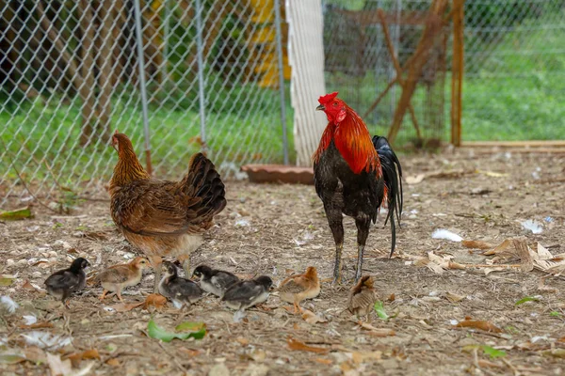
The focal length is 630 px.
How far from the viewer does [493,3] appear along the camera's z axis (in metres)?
14.0

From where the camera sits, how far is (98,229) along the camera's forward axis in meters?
5.47

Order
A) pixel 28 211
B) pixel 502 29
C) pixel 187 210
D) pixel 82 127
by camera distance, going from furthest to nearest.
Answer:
pixel 502 29, pixel 82 127, pixel 28 211, pixel 187 210

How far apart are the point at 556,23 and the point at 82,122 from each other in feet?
32.4

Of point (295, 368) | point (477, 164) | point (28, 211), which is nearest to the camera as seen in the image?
point (295, 368)

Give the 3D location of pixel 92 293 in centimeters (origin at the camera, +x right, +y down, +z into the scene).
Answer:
(-124, 69, 411)

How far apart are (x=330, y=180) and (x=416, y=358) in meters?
1.36

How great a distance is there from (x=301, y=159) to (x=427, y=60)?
3.08 meters

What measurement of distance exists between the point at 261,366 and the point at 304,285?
0.88 m

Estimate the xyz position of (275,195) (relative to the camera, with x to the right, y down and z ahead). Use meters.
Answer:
(-0.08, 0.09, 7.03)

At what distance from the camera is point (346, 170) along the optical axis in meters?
4.06

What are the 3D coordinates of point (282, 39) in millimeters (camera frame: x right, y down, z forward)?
(7, -2163, 9117)

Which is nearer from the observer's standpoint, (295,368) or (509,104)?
(295,368)

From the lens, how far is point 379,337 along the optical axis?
11.3ft

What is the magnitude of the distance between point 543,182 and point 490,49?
22.8 ft

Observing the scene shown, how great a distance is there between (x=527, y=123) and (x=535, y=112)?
2.06 ft

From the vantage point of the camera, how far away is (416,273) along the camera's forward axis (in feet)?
14.9

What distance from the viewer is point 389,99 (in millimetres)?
10570

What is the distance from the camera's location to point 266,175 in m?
7.65

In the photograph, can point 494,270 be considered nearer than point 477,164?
Yes

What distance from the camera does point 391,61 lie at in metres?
10.7

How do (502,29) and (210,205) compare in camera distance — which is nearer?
(210,205)

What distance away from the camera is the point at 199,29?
22.9ft
